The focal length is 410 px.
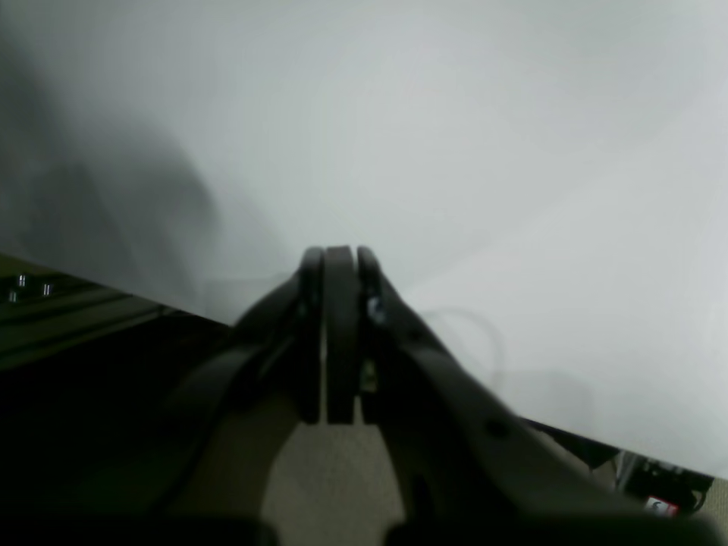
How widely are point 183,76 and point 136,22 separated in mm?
48

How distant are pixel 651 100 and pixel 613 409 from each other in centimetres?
13.6

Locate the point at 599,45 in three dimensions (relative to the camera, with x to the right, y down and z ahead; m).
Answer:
(0.100, -0.097, 0.183)

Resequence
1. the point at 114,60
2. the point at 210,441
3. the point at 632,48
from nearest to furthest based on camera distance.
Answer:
the point at 210,441 < the point at 632,48 < the point at 114,60

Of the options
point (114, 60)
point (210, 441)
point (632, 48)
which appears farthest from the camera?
point (114, 60)

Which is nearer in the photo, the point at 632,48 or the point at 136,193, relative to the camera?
the point at 632,48

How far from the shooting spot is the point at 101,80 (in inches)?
9.80

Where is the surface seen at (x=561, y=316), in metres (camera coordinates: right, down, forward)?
(0.092, 0.020, 0.200)

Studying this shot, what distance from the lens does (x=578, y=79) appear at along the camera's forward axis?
0.19 metres

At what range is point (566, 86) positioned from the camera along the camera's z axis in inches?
7.41

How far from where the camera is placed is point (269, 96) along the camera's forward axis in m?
0.23

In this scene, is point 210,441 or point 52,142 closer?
point 210,441

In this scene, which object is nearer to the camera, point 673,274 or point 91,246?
point 673,274

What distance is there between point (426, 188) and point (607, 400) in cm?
13.1

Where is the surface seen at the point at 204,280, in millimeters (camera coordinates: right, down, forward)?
(-98, 4, 247)

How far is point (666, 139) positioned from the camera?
0.590 ft

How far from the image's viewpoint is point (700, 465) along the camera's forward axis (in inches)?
7.44

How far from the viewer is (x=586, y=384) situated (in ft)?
0.66

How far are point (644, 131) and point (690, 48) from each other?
0.03 m

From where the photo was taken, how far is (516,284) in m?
0.20

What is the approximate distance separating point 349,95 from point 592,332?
16.6 cm

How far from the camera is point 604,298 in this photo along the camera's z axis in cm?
19.4

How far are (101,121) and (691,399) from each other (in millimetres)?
351
